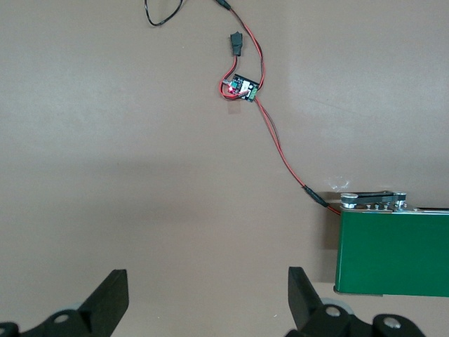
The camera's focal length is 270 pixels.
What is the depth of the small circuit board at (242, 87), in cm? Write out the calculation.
Physical span ≈ 5.0 cm
Edges: (229, 82), (255, 93)
Apparent span = √((255 - 229)² + (93 - 82)²) = 28 px
Depth = focal length × physical span / apparent span = 270 × 5.0 / 28 = 48.2 cm
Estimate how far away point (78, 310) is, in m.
0.112
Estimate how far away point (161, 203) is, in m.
0.542
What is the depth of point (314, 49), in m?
0.481
